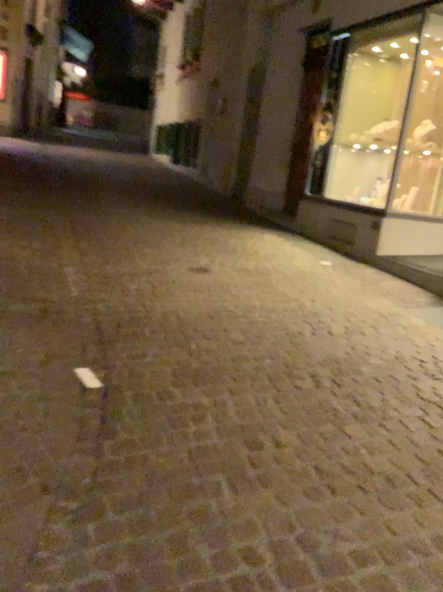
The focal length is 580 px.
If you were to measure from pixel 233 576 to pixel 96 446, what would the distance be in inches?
30.2

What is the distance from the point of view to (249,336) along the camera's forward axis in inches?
131

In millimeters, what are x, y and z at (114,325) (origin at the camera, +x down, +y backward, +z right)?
(167, -3269, -600)

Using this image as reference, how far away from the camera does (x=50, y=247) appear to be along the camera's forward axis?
462 centimetres

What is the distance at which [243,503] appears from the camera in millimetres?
1933

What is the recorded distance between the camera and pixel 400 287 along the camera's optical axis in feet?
15.6

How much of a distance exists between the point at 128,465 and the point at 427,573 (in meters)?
1.03

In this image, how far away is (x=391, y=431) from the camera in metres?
2.43

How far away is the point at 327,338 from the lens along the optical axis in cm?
339

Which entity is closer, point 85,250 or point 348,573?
point 348,573

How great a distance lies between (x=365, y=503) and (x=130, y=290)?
233 cm

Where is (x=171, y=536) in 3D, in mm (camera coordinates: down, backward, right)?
(725, -1772, -152)

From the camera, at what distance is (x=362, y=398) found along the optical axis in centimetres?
269

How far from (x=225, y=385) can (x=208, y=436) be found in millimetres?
444

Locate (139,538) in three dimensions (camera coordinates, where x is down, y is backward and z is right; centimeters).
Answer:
(72, -175, -25)

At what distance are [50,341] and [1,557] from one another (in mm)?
1412

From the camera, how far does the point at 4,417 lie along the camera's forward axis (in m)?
2.25

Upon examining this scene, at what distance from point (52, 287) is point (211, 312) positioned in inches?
40.5

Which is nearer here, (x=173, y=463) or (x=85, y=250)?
(x=173, y=463)

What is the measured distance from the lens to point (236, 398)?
261 cm

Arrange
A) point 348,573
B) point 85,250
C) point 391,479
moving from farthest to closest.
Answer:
point 85,250, point 391,479, point 348,573

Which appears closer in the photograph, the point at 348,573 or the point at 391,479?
the point at 348,573

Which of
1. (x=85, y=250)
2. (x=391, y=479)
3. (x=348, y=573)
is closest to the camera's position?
(x=348, y=573)
